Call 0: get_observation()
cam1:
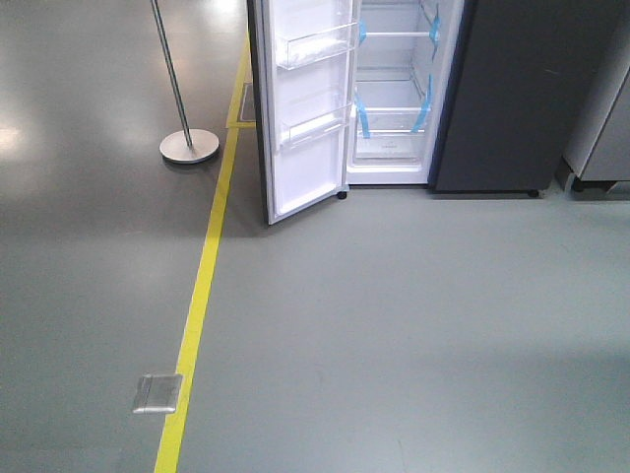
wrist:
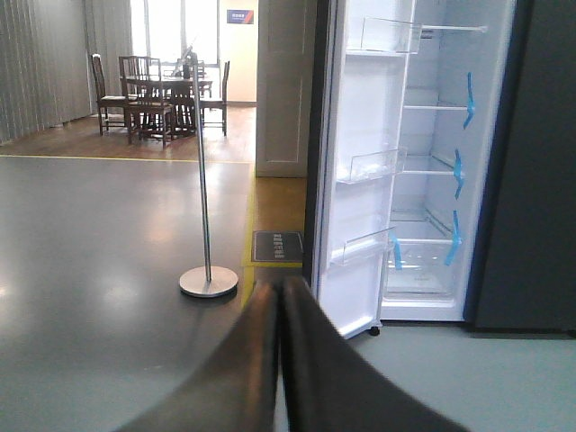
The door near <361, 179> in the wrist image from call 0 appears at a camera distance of one hundred thirty-five centimetres.
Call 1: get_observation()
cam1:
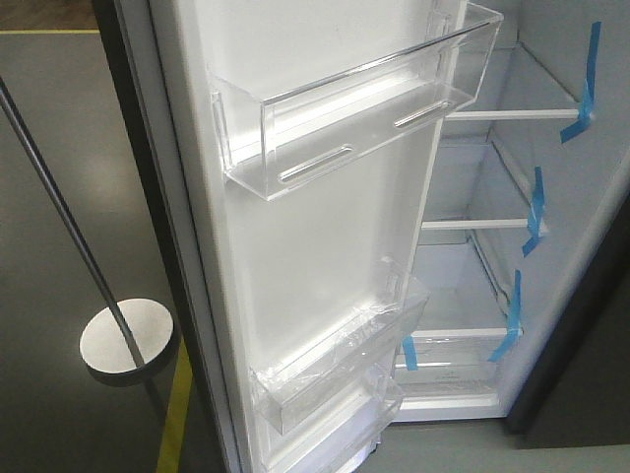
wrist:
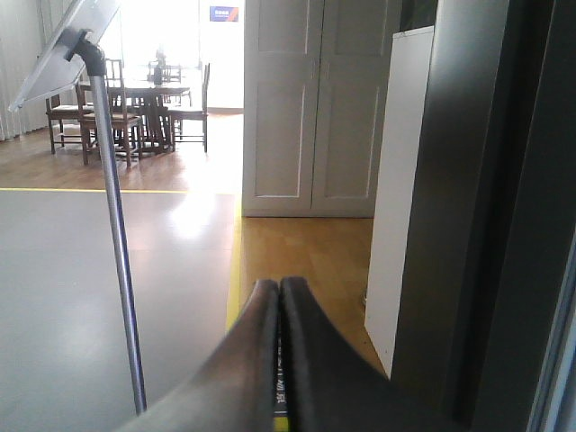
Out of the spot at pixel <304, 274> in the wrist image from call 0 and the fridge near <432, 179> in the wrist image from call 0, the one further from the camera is the fridge near <432, 179> in the wrist image from call 0.
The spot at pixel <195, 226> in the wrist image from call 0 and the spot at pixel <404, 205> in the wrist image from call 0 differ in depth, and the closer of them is the spot at pixel <404, 205> in the wrist image from call 0.
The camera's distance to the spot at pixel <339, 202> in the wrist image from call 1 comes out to three hundred twenty-three centimetres.
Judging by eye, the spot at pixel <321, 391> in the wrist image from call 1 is seven centimetres from the camera.
